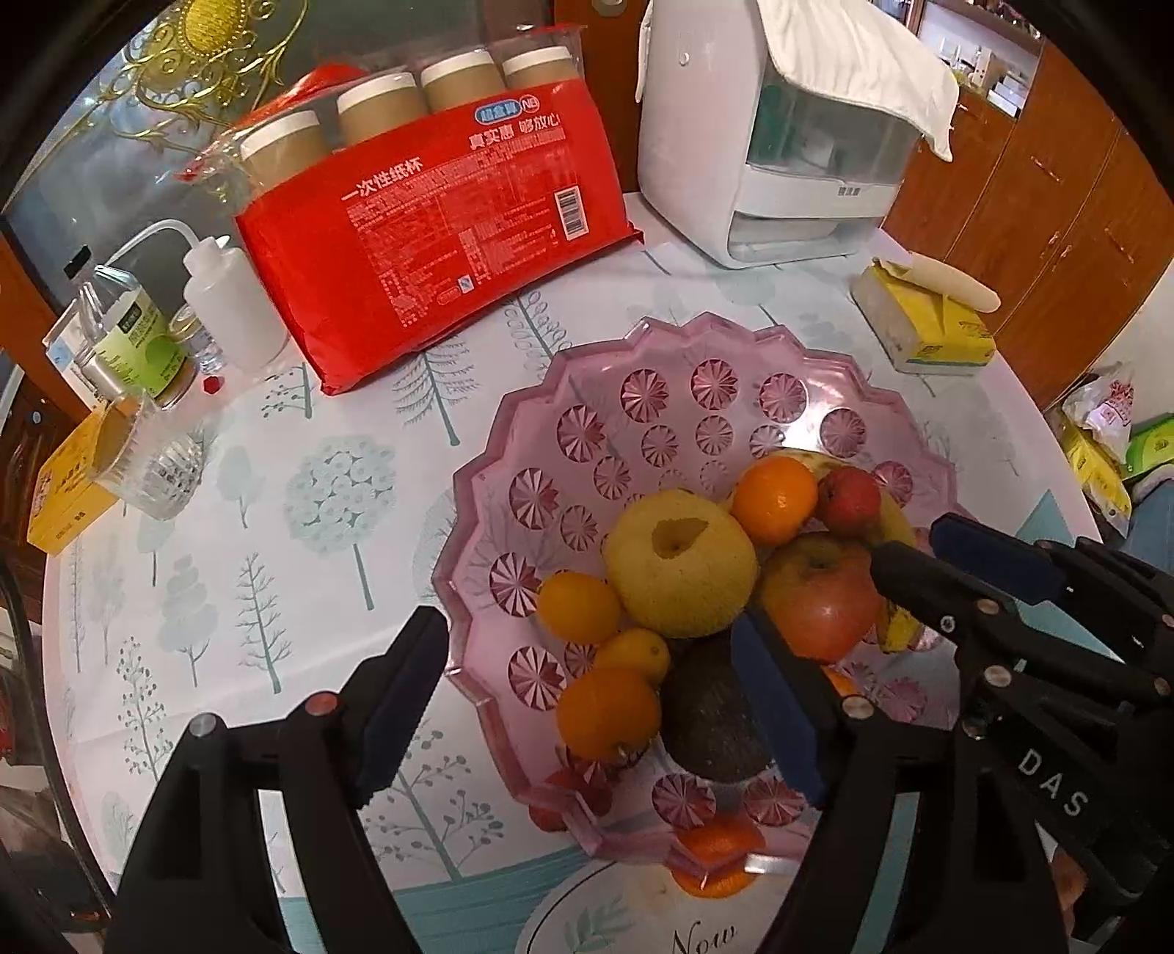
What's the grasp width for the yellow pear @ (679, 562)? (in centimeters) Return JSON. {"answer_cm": 6.9}
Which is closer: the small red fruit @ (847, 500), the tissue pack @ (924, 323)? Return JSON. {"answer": "small red fruit"}
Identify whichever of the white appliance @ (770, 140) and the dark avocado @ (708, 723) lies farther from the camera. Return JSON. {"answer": "white appliance"}
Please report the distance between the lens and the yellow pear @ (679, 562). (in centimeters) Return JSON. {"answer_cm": 18.3}
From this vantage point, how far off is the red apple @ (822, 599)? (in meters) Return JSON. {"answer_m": 0.180}
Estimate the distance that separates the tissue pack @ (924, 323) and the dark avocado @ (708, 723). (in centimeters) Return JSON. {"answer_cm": 36.0}
